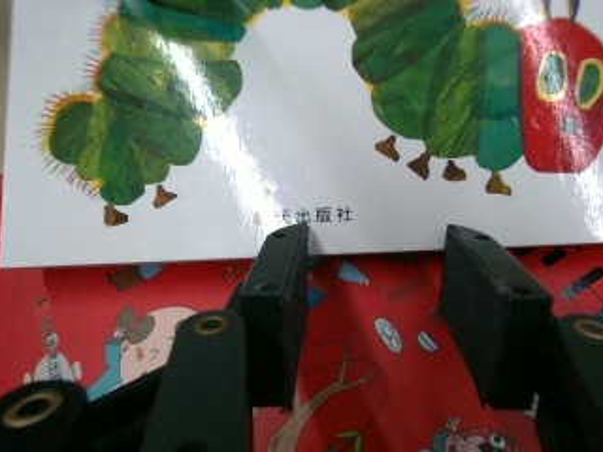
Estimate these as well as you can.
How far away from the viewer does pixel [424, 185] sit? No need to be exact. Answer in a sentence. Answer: It's roughly 9 cm from the lens.
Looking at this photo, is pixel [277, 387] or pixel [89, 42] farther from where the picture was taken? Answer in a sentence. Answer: My answer is pixel [89, 42].
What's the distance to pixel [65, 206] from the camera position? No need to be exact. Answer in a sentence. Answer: Its depth is about 10 cm.
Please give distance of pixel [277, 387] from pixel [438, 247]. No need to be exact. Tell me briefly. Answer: About 5 cm apart.
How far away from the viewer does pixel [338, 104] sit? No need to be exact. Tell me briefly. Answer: 9 cm from the camera.
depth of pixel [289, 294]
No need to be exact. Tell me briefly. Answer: 7 cm from the camera.
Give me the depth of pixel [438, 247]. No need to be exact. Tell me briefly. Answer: 9 cm.
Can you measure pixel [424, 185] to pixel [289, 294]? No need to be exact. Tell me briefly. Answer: ~4 cm
